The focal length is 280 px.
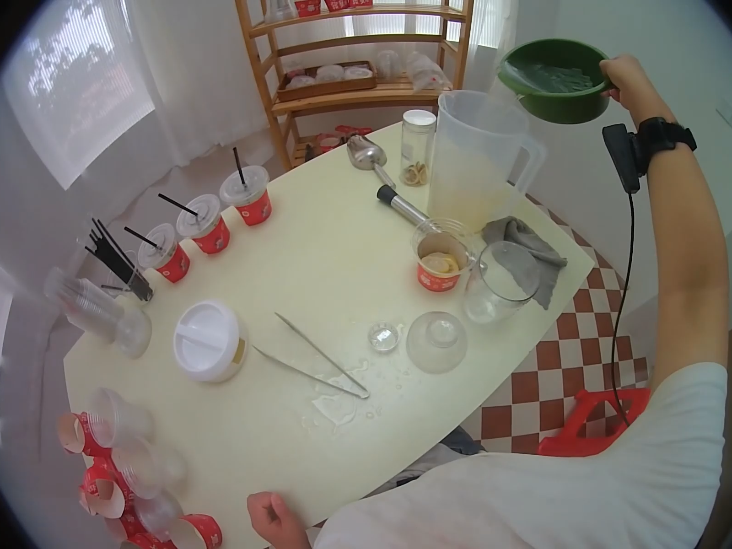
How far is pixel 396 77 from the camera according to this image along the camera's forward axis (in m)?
0.893

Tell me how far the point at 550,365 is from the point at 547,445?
1.220ft

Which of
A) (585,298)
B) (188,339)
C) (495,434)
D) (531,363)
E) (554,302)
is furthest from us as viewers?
(585,298)

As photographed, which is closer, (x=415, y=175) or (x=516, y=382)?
(x=415, y=175)

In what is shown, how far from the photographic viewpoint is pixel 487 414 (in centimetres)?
97.3

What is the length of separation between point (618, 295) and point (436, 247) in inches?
59.94

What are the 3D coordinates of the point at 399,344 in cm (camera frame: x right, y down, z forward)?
(4.9, 10.3, 40.3)

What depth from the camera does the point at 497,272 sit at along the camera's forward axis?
0.430 metres

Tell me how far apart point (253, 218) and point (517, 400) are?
3.841ft

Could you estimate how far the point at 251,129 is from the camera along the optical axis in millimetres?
1102

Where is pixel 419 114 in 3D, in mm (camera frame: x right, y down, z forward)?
(91, -286, 437)

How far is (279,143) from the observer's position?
3.105 ft

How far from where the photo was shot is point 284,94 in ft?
2.656

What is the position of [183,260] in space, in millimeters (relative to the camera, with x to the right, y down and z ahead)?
(-363, -30, 475)

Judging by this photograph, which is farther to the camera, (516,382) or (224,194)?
(516,382)

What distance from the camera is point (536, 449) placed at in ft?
2.799

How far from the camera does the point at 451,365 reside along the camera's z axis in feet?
1.227

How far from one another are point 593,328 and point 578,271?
3.497 feet

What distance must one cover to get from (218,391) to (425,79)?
985 millimetres

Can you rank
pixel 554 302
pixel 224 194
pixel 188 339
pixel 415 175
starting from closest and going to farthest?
pixel 188 339, pixel 554 302, pixel 224 194, pixel 415 175

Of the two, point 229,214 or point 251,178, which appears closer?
point 251,178

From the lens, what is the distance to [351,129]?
1214mm

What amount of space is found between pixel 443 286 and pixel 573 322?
118.7 centimetres
